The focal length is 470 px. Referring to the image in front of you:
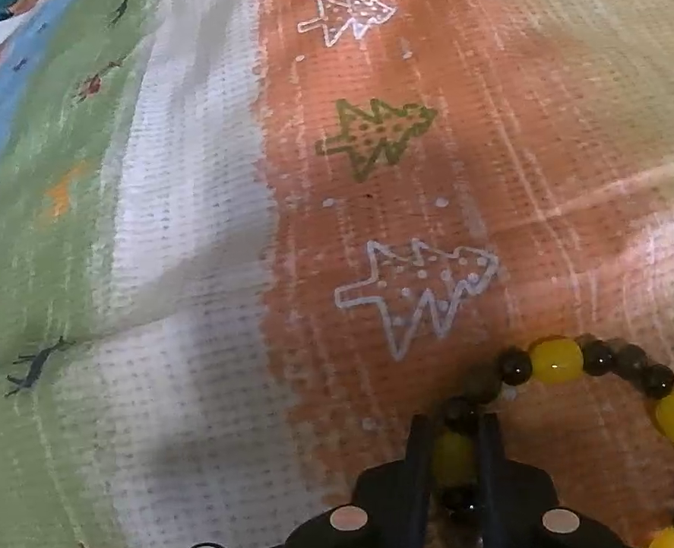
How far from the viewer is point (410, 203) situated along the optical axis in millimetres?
138

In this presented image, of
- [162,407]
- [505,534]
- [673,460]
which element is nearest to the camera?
[505,534]

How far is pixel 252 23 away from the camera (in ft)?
0.652

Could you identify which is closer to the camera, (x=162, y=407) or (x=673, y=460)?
(x=673, y=460)

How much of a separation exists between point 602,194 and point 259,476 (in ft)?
0.408

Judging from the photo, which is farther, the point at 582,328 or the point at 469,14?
the point at 469,14

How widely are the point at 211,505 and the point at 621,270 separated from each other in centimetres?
13.0

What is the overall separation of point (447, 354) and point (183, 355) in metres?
0.073

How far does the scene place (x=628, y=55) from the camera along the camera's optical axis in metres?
0.138

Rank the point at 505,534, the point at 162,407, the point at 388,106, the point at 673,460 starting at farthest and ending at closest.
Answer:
the point at 388,106
the point at 162,407
the point at 673,460
the point at 505,534

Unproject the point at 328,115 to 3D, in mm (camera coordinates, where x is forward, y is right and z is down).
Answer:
(165, -5, -58)

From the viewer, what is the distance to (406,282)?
11.7cm

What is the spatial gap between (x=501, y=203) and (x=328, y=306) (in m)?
0.057

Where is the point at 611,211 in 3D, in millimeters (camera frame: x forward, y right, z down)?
(113, 75, -19)

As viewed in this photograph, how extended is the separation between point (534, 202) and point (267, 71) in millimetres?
123

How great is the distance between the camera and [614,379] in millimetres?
105

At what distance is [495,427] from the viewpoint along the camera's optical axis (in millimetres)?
100

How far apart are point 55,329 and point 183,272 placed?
0.065 metres

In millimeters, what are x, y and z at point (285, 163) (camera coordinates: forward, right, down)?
(161, -19, -38)

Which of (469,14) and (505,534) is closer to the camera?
(505,534)

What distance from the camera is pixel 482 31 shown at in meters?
0.161

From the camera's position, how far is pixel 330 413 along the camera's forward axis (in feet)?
0.389

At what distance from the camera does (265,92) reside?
178 millimetres
